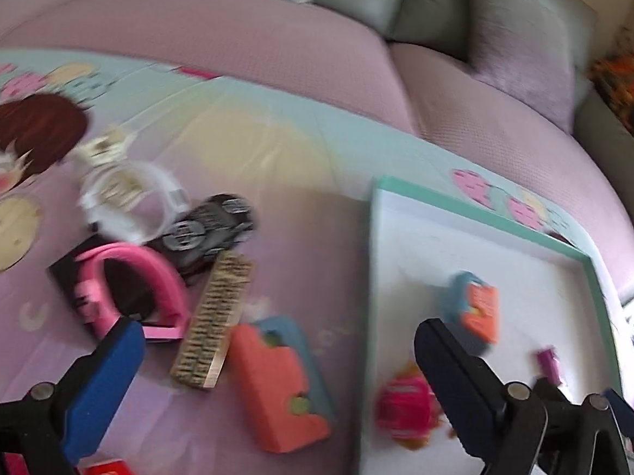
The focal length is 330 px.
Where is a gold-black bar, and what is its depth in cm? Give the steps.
Location: (217, 321)
Endpoints: (193, 312), (233, 327)
Size in the image = √((233 − 193)² + (327 − 312)²) = 43 px
Real size ≈ 2.3 cm
Depth = focal length × real size / size in the image = 330 × 2.3 / 43 = 17.7 cm
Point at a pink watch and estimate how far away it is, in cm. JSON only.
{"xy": [132, 289], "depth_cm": 15.3}
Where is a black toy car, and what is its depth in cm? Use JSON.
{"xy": [208, 226], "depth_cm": 18.6}
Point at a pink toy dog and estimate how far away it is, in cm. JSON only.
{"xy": [404, 403], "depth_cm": 13.3}
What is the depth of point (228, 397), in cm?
15.5
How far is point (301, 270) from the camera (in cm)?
21.1
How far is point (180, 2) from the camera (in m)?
0.495
